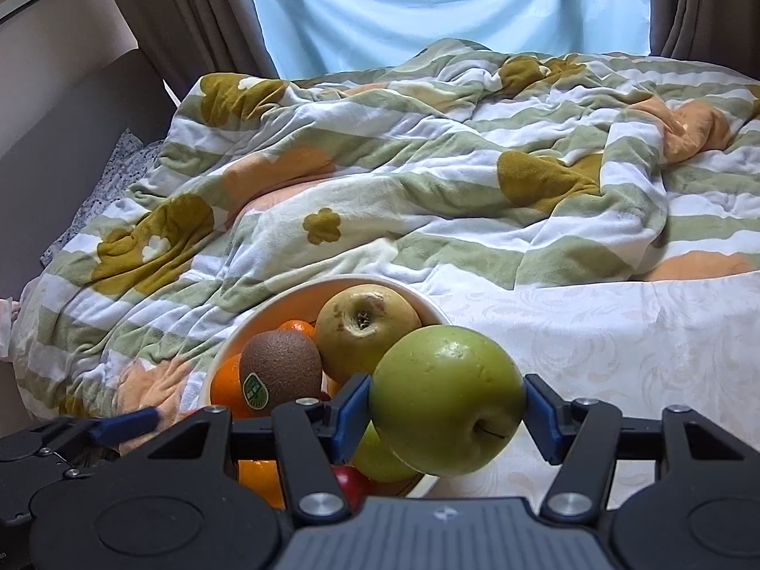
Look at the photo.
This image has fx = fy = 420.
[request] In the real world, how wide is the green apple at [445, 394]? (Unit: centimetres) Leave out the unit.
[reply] 5
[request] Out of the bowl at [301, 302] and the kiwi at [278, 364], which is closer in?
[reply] kiwi
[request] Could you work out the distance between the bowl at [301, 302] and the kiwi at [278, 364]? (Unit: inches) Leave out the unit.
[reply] 4
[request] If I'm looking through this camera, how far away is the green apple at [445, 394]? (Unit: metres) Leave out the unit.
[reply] 0.11
